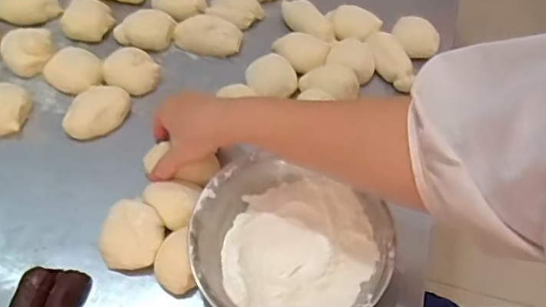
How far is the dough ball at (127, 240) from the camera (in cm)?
54.3
